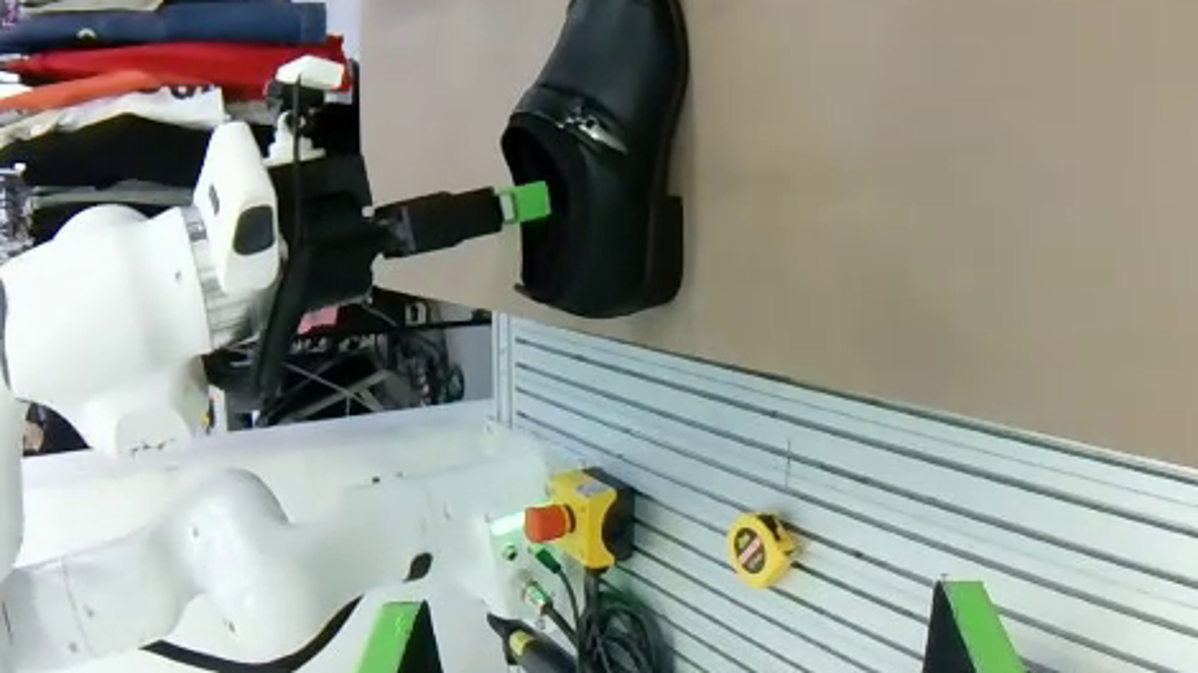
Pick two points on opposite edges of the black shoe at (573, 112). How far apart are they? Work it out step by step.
Real span ≈ 10.2 cm
Endpoints: (516, 111), (677, 115)
Span in the image = √((677 - 516)² + (115 - 111)²) = 161 px
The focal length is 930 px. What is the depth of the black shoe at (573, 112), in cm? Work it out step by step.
Depth = focal length · real span / span in the image = 930 · 10.2 / 161 = 58.9 cm
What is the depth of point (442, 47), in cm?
86.5
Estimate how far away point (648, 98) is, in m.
0.561
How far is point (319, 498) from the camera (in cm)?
200.5
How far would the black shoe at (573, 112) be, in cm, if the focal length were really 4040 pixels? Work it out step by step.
Depth = focal length · real span / span in the image = 4040 · 10.2 / 161 = 256.0 cm
